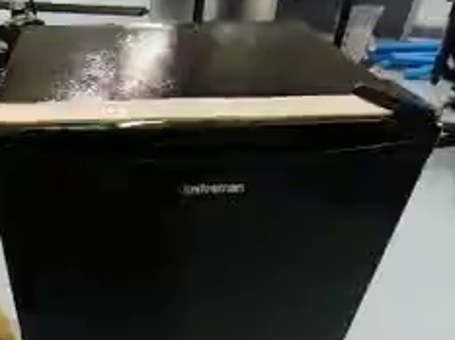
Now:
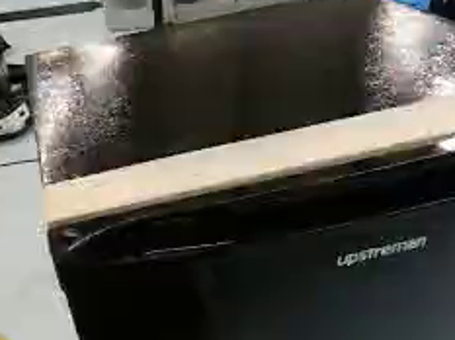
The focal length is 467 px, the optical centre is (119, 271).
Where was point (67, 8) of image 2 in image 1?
[117, 9]
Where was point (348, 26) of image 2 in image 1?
[268, 44]
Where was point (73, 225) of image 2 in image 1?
[1, 127]
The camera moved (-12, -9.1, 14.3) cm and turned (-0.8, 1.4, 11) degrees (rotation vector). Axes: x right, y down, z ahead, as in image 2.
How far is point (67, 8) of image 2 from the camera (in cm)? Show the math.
Same point in image 1: (117, 9)
Lens distortion: small
Without the rotation = (117, 9) rotated by (0.8, -1.4, -11) degrees = (55, 6)
Parallax in x = 55 - 67 = -12 px
Pixels from centre = 55 - 119 = -64 px
Depth = (focal length * move right - pixels from centre * move ahead) / parallax = (467 * (-12) - (-64) * 14.3) / (-12) = (-5604 - (-915.2)) / (-12) = -4688.8 / (-12) = 390.7 cm
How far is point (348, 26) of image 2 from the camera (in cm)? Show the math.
Same point in image 1: (268, 44)
Lens distortion: small
Without the rotation = (268, 44) rotated by (0.8, -1.4, -11) degrees = (210, 14)
Parallax in x = 210 - 348 = -138 px
Pixels from centre = 210 - 119 = 91 px
Depth = (focal length * move right - pixels from centre * move ahead) / parallax = (467 * (-12) - 91 * 14.3) / (-138) = (-5604 - 1301.3) / (-138) = -6905.3 / (-138) = 50.0 cm
